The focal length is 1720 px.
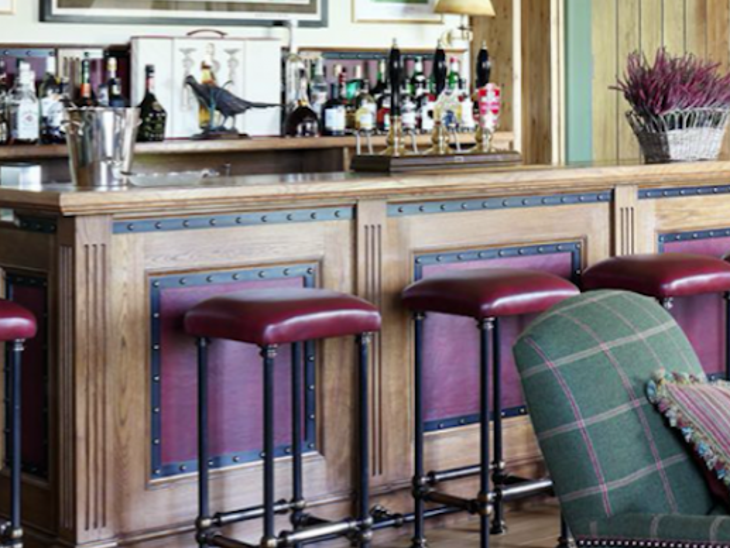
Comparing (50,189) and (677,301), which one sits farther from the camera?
(677,301)

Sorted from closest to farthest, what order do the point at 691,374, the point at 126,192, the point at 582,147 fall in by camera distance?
the point at 691,374
the point at 126,192
the point at 582,147

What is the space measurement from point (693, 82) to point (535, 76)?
2154 millimetres

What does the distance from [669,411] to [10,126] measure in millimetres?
3495

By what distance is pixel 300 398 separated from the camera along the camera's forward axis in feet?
14.6

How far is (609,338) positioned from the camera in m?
3.03

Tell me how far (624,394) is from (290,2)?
4133mm

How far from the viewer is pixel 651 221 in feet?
18.1

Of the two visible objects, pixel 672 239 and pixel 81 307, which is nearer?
pixel 81 307

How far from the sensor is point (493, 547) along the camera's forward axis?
488 cm

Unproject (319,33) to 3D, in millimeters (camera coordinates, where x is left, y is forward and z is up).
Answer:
(181, 6956, 969)

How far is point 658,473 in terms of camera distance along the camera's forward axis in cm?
297

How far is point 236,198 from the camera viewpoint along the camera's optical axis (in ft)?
14.6

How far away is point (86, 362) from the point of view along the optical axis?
4344mm

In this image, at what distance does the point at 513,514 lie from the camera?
207 inches

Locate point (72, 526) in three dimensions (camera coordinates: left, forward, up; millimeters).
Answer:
(741, 4371, -640)

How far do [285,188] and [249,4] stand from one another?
231cm

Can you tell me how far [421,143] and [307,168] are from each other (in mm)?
602

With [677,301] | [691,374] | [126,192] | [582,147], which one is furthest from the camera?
[582,147]

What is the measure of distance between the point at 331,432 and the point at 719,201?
1.68 m

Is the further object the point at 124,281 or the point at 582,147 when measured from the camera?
the point at 582,147

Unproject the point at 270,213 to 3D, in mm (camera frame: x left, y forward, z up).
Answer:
(254, 4632, 161)

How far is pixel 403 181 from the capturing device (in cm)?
481
